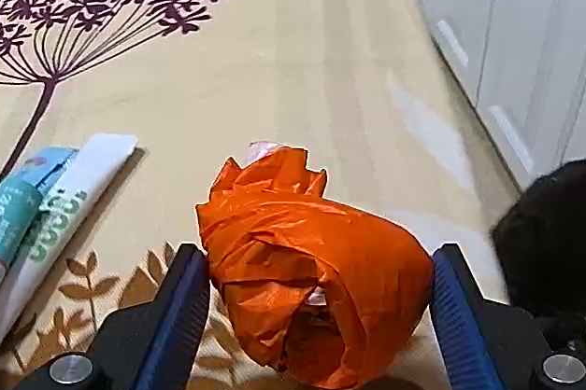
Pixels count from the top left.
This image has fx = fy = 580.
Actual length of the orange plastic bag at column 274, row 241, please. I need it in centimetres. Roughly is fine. Maybe 5 cm.
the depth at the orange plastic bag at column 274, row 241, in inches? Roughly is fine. 4 in or so.
